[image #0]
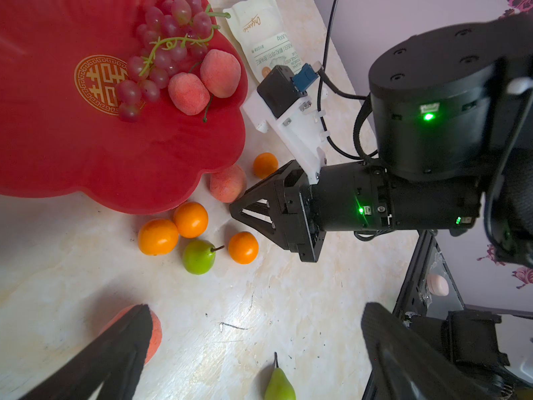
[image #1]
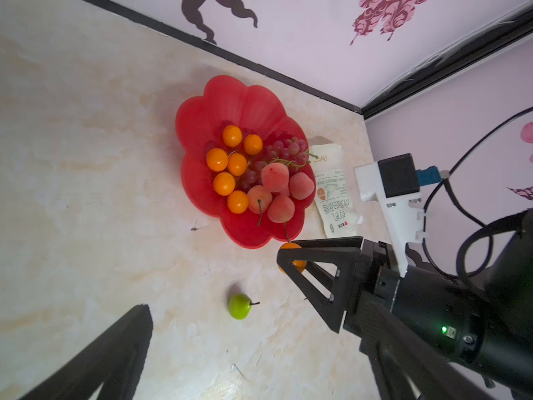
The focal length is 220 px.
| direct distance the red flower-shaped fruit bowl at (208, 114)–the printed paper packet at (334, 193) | 328 millimetres. |
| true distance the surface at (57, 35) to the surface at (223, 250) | 327 millimetres. |
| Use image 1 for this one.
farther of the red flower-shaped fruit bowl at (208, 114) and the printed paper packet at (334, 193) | The printed paper packet. |
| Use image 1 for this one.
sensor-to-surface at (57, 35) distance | 248 millimetres. |
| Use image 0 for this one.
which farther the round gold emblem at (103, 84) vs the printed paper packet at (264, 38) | The printed paper packet. |
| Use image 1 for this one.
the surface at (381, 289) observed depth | 169 millimetres. |
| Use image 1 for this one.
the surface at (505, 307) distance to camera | 159 millimetres. |
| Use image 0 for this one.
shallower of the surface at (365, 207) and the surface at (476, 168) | The surface at (476, 168). |
